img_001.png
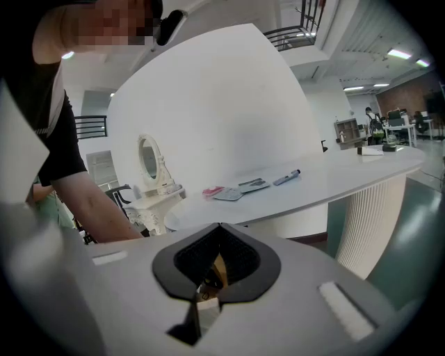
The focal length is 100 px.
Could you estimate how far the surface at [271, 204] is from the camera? 253 mm.
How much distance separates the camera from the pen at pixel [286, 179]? 348 mm.
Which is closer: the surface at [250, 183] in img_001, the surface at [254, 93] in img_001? The surface at [250, 183] in img_001.
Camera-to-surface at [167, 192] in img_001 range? 962 mm.
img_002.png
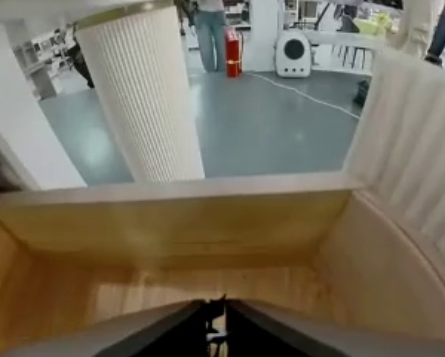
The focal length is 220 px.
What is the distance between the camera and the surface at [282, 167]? 1082 mm.
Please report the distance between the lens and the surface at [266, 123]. 1387 mm.
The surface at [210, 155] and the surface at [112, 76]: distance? 717 mm.
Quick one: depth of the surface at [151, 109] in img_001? 1036 mm.
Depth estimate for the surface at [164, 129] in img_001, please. 1011 mm.
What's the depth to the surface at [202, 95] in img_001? 753 mm.
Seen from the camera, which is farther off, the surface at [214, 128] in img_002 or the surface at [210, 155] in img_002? The surface at [214, 128] in img_002.
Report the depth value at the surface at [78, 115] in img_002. 1754 mm.
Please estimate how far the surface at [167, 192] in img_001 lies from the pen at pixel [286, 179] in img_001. 997 mm.
